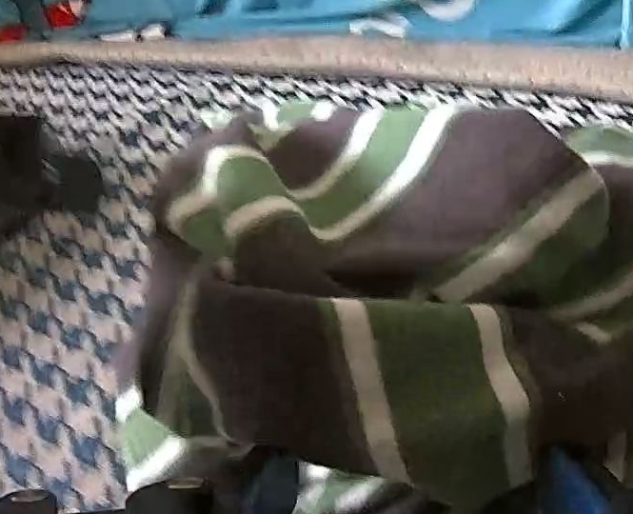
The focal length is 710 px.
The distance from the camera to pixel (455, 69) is 39.1 cm.
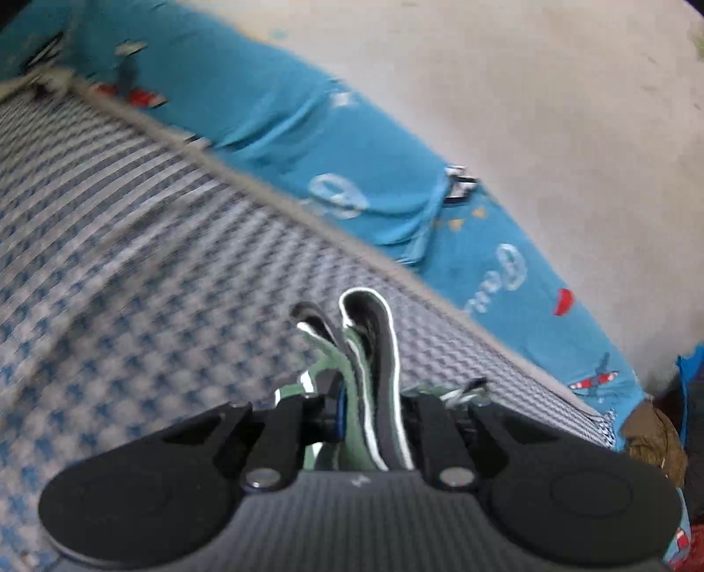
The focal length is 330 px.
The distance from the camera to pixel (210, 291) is 26.0 cm.
